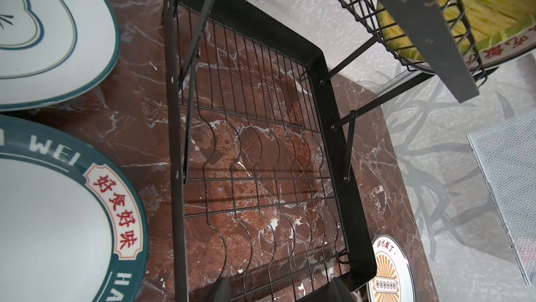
**Question:** How far to go forward till I'm level with the lettered plate at (61,230)?
A) 2.6 inches
B) 0.7 inches
C) 1.3 inches
**Answer:** A) 2.6 inches

**Question:** Would you say the lettered plate at (61,230) is left or right of the gripper?
A) right
B) left
**Answer:** B) left

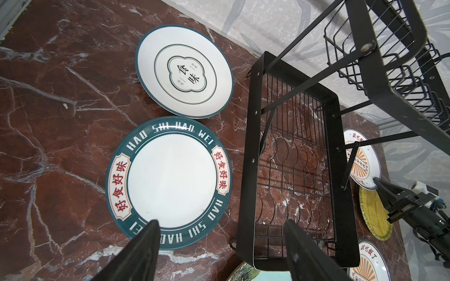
**Question:** How far to go forward till I'm level with the lettered plate at (170,175)?
A) 9.6 inches
B) 6.1 inches
C) 3.9 inches
**Answer:** B) 6.1 inches

**Question:** Would you say the emblem plate at (187,72) is left or right of the gripper?
A) right
B) left
**Answer:** B) left

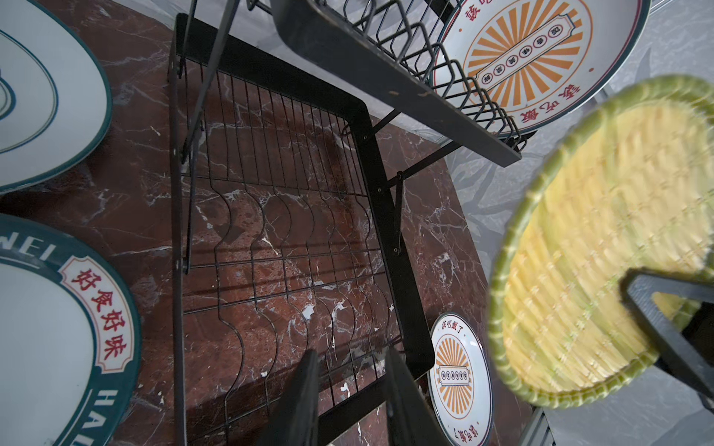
**Question:** How far to go forward till I'm level with the sunburst plate at (540,58)?
A) 13.6 inches
B) 8.9 inches
**Answer:** B) 8.9 inches

**Question:** Would you say the sunburst plate at (540,58) is left or right of the gripper?
A) right
B) left
**Answer:** A) right

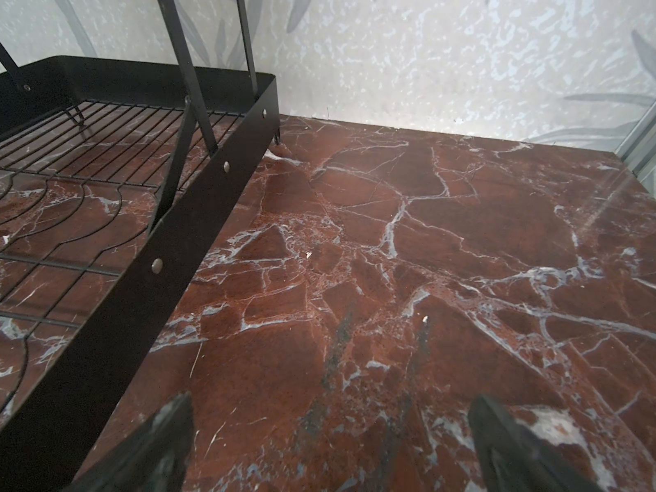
**Question:** How far to go forward till I'm level with the rack at (183,238)?
A) 2.7 inches
B) 3.9 inches
**Answer:** B) 3.9 inches

**Question:** Would you say the rack at (183,238) is left or right of the gripper?
A) left
B) right
**Answer:** A) left

